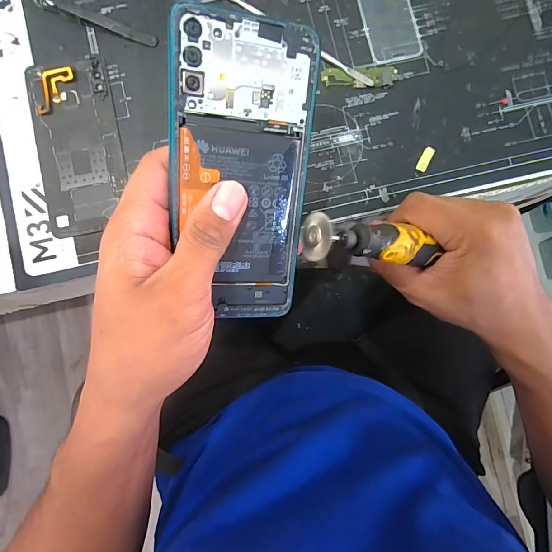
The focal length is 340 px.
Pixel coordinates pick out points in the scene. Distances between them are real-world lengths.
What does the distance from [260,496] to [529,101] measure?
0.388 m

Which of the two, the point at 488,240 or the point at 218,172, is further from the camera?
the point at 488,240

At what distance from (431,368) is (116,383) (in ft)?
1.299

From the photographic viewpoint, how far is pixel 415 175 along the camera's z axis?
297 millimetres

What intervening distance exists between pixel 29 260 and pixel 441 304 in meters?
0.322

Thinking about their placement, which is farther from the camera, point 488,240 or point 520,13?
point 520,13

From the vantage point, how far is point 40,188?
0.951 ft

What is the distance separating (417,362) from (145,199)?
40.7 centimetres

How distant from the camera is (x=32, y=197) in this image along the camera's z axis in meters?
0.287

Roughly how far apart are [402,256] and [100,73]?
0.295 meters

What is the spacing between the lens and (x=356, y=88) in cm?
30.0

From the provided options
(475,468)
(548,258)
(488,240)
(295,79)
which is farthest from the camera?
(548,258)

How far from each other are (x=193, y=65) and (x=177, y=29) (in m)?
0.015

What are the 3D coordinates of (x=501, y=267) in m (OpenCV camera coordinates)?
(0.142, -0.005, 0.213)

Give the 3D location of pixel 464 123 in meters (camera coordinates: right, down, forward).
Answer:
(0.166, -0.134, 0.299)

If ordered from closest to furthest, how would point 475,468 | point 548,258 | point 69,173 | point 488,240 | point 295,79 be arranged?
point 295,79 < point 488,240 < point 69,173 < point 475,468 < point 548,258

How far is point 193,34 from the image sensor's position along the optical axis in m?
0.157

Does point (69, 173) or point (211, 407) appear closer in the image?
point (69, 173)

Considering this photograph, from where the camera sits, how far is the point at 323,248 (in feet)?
0.599

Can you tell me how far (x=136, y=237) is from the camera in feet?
0.537

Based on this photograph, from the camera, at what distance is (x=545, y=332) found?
0.773 feet

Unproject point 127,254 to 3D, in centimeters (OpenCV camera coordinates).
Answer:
(-6.9, -1.0, 16.1)

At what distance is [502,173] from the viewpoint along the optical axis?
0.986 ft
